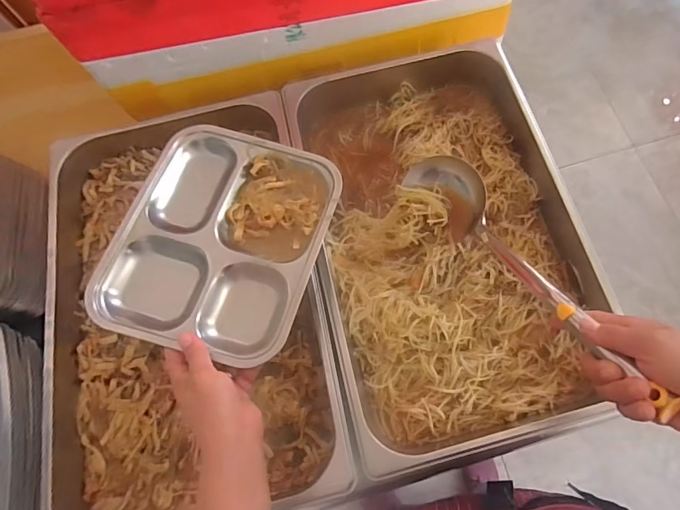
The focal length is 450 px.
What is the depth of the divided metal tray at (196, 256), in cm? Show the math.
Edge pixels: (251, 135), (172, 349)
Real size ≈ 24.5 cm
Size in the image = √((251 − 172)² + (349 − 135)²) = 228 px
Distance from the camera = focal length × real size ÷ size in the image = 450 × 24.5 ÷ 228 = 48.4 cm
